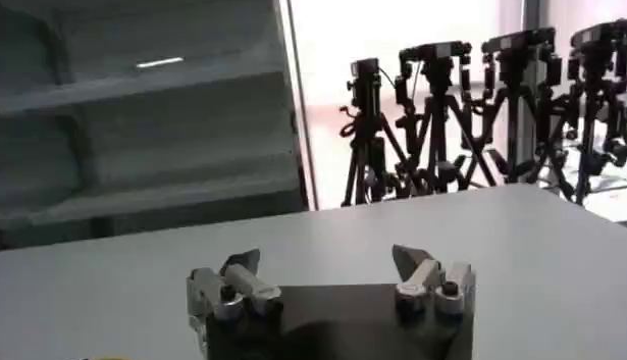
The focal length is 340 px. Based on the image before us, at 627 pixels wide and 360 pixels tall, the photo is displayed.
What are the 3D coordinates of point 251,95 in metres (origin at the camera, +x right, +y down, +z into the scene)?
(-0.248, -0.337, 1.357)

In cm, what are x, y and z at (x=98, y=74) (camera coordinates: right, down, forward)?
(-86.5, -42.1, 136.8)

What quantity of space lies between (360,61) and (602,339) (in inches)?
37.46

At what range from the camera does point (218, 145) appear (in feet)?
4.610

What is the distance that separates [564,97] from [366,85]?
0.860m

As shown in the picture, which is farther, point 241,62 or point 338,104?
point 338,104

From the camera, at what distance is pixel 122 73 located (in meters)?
1.366

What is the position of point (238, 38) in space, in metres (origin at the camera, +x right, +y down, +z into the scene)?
(-0.298, -0.559, 1.345)

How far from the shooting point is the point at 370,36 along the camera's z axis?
1.457 meters

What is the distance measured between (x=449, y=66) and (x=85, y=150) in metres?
1.456

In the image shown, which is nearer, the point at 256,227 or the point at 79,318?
the point at 79,318

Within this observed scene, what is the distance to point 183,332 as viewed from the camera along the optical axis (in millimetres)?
327

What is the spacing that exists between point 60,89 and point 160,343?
1.028m

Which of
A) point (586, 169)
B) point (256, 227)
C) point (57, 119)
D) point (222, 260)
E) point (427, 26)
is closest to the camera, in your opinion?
point (222, 260)

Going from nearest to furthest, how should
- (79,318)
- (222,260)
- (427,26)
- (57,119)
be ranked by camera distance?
(79,318), (222,260), (57,119), (427,26)

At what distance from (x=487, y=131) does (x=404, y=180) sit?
426 millimetres

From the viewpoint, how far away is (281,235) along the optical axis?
0.519 metres

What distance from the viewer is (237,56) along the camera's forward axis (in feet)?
4.443

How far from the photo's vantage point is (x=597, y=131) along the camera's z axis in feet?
3.832

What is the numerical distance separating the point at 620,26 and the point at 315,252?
1.278 m

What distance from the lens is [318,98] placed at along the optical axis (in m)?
1.382

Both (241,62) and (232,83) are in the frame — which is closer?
(241,62)

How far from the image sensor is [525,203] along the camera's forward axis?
49.9cm
